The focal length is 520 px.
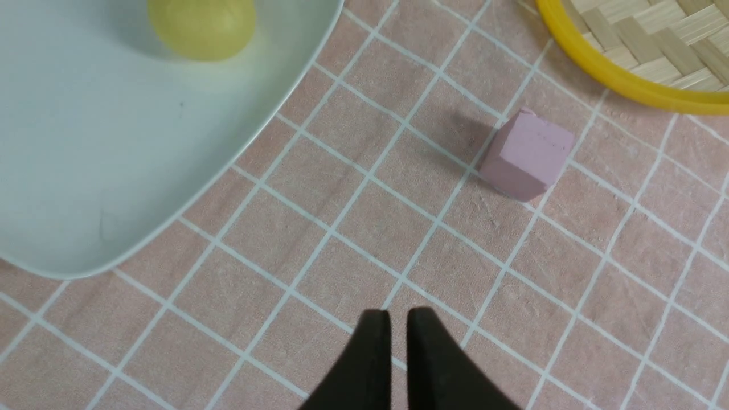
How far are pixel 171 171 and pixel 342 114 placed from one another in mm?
101

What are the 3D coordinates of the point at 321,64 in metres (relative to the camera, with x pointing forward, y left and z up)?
(0.313, 0.033, 0.091)

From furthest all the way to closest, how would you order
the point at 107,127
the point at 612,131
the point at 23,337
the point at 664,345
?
the point at 612,131, the point at 664,345, the point at 107,127, the point at 23,337

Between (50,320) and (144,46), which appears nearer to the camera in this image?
(50,320)

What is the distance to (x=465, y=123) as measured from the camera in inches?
12.46

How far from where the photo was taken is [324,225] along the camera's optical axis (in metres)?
0.29

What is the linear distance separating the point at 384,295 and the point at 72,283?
0.16 m

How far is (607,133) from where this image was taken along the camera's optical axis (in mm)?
327

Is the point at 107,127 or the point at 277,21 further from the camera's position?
the point at 277,21

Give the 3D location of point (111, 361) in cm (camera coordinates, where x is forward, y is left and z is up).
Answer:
(26.1, 13.2, -7.4)

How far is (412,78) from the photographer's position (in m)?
0.32

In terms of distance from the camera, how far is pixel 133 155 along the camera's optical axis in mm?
279

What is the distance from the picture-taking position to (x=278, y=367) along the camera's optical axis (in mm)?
271

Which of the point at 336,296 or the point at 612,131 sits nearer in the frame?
the point at 336,296

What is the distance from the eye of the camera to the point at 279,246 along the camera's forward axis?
0.28 metres

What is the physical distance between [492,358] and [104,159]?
236 millimetres

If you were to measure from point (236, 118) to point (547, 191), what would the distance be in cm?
17.7

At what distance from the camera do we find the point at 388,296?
28.7 cm

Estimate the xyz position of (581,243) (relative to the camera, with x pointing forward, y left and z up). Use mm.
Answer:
(309, -123, -17)

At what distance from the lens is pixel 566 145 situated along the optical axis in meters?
0.28

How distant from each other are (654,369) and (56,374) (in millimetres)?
321

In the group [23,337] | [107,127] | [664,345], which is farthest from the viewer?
[664,345]

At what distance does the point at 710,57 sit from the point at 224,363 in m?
0.34
